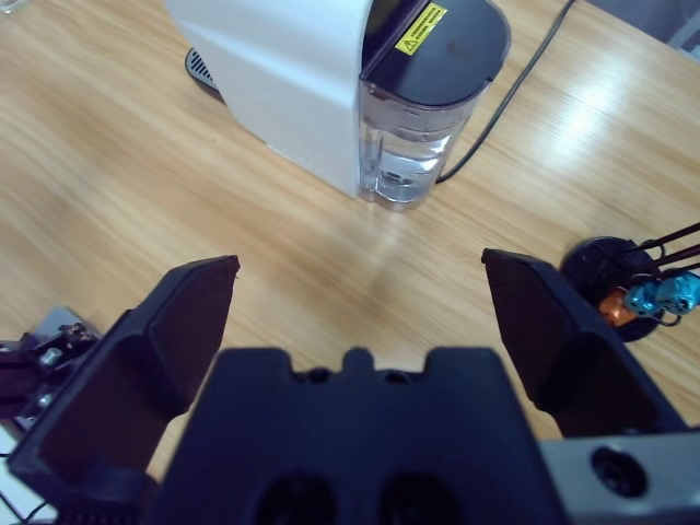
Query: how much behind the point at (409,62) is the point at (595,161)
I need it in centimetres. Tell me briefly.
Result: Just about 16.8 cm.
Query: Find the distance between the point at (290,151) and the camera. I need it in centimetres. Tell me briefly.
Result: Approximately 35.2 cm.
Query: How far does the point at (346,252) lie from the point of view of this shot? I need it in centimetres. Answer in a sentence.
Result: It's 35.1 cm away.
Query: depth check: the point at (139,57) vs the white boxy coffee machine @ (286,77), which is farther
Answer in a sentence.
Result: The point at (139,57) sits farther back.
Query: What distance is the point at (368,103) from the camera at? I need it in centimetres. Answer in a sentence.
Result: I'd estimate 21.6 cm.
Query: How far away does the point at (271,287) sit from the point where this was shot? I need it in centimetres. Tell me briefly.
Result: About 34.3 cm.
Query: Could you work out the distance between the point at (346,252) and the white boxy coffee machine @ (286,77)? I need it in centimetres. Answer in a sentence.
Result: I'd say 16.9 cm.
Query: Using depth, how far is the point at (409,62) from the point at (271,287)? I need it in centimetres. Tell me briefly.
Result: Somewhere around 23.7 cm.
